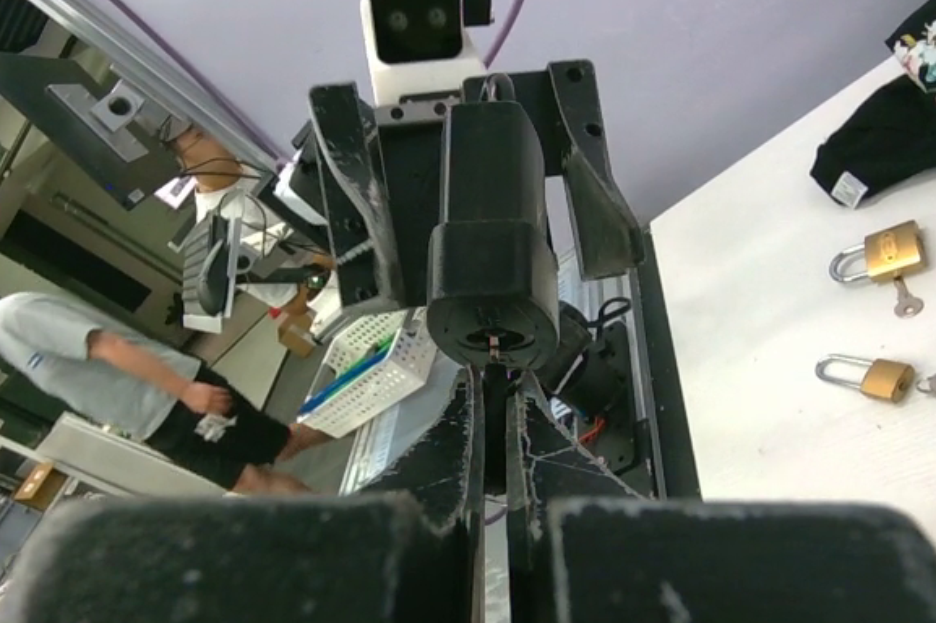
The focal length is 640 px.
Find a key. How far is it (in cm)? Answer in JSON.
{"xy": [909, 305], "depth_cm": 48.7}
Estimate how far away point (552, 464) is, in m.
0.088
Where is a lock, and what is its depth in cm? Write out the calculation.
Position in the image: (888, 380)
Edge pixels: (816, 366), (910, 384)
Size in the image = √((910 − 816)² + (384 − 366)²) = 96 px
Actual size ≈ 7.4 cm
Depth = focal length × actual size / size in the image = 640 × 7.4 / 96 = 49.3 cm
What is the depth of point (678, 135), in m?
0.810
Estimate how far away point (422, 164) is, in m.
0.289
